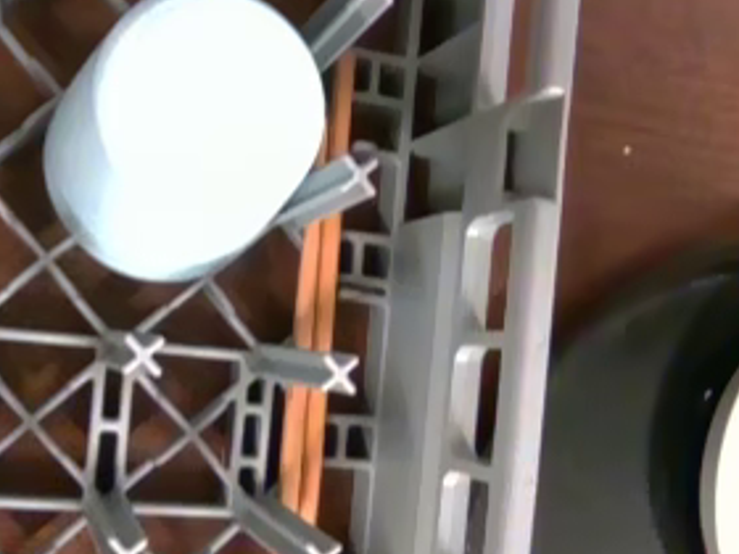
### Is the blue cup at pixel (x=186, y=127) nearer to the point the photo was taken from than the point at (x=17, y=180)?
yep

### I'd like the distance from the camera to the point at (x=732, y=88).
about 40.8 centimeters

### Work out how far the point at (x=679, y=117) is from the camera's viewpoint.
about 39.6 centimeters

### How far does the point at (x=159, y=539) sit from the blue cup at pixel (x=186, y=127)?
about 15.8 centimeters

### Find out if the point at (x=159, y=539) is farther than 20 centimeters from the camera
yep

